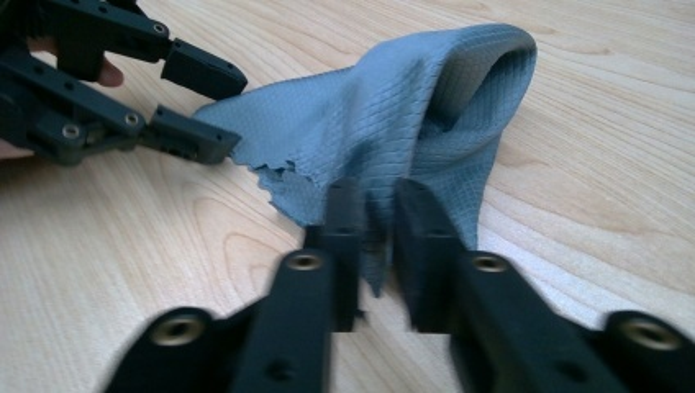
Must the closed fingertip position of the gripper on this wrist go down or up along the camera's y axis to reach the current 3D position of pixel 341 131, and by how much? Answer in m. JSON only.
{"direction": "up", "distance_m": 0.031}

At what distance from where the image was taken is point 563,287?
134mm

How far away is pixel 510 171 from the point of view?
0.545ft

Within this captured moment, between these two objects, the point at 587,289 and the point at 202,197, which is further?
the point at 202,197

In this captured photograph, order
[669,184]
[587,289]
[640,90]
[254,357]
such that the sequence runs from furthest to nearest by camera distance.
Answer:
1. [640,90]
2. [669,184]
3. [587,289]
4. [254,357]

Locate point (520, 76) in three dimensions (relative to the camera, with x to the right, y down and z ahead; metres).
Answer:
(0.071, -0.049, 0.146)

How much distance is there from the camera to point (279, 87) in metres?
0.197

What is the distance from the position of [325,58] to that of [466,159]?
4.88 inches

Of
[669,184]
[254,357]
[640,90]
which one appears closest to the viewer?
[254,357]

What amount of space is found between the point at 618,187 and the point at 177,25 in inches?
12.27

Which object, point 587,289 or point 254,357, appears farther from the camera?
point 587,289

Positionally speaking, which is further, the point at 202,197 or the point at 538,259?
the point at 202,197

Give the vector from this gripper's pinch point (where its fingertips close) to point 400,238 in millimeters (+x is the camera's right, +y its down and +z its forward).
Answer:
(5, 4, -22)

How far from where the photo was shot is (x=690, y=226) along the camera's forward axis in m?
0.141

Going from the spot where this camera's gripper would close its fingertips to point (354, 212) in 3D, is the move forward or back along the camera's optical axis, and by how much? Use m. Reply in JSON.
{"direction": "back", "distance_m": 0.027}

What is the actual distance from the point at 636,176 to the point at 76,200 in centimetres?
27.5

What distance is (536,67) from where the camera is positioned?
203 millimetres

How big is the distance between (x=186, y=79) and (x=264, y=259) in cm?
11.0

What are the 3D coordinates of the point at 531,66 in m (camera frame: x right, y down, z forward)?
(0.075, -0.053, 0.144)

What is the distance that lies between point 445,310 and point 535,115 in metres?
0.146

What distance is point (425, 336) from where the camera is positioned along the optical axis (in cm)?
13.0

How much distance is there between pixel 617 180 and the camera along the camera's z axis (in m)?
0.157

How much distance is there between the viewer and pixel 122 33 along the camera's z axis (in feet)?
0.554

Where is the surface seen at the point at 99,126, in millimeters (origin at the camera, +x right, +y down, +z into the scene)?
(-97, -27, 139)

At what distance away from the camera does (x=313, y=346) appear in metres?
0.051

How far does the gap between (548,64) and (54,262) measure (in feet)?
0.916

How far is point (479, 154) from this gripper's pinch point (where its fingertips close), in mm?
76
